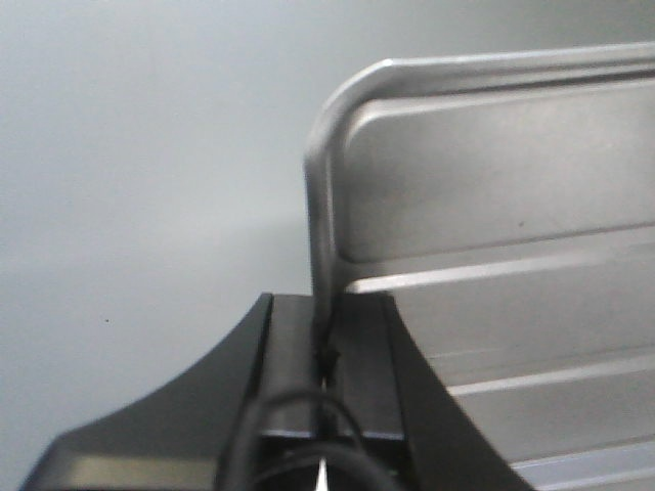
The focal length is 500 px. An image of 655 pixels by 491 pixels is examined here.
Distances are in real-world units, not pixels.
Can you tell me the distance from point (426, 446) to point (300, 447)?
2.0cm

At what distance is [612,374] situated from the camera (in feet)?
0.477

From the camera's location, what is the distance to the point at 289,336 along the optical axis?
0.340 ft

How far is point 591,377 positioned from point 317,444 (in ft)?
0.339

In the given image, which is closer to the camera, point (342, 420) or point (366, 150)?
point (342, 420)

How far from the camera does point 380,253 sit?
0.386 ft

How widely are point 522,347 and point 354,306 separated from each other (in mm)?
56

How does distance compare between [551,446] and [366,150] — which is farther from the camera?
[551,446]

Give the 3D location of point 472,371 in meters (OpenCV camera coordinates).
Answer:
(0.043, 0.041, 0.139)

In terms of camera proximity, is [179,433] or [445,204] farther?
[445,204]

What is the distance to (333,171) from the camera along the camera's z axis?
10.6cm

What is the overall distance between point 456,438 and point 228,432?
32 millimetres

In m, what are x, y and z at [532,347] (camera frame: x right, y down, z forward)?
(0.058, 0.034, 0.137)

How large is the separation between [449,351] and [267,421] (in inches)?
2.75

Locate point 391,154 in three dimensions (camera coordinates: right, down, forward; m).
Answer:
(0.016, -0.014, 0.108)

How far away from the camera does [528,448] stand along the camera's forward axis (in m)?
0.156

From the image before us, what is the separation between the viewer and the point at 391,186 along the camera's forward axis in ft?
0.364

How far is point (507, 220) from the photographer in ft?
0.389

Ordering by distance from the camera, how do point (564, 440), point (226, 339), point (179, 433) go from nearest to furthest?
point (179, 433) → point (226, 339) → point (564, 440)

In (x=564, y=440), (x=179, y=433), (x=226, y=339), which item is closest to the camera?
(x=179, y=433)

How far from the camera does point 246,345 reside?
3.70 inches

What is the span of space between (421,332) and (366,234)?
1.29 inches

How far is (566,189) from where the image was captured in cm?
11.8
